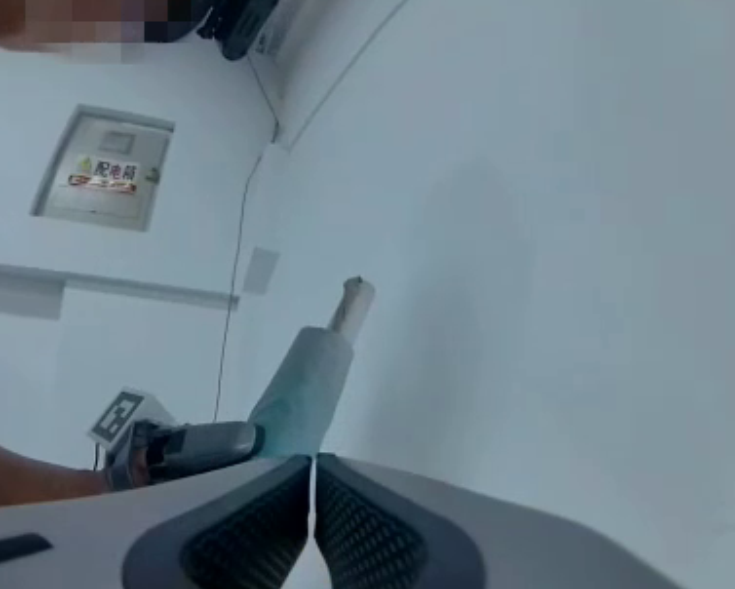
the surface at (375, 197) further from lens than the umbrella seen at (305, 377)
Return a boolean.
True
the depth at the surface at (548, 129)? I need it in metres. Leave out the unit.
0.342
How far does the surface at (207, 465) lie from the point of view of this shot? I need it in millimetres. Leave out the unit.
164
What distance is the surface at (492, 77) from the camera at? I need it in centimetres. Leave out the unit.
41.6
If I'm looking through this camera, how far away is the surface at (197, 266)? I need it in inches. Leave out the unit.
37.6
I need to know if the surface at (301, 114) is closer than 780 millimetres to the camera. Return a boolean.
False
